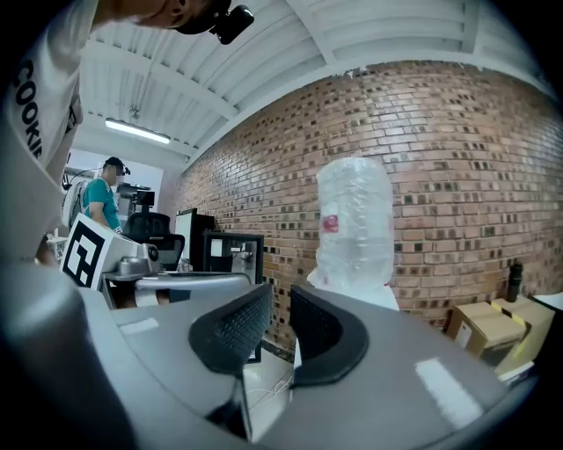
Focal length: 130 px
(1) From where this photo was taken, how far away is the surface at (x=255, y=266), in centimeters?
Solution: I'd say 82.2 centimeters.
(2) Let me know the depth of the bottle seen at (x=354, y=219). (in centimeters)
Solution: The camera is 33.8 centimeters from the bottle seen at (x=354, y=219).
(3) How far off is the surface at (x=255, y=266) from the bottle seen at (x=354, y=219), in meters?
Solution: Around 0.676 meters.
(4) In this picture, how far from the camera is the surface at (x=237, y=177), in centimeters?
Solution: Approximately 126.6 centimeters.
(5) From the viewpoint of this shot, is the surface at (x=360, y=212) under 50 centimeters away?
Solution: Yes.
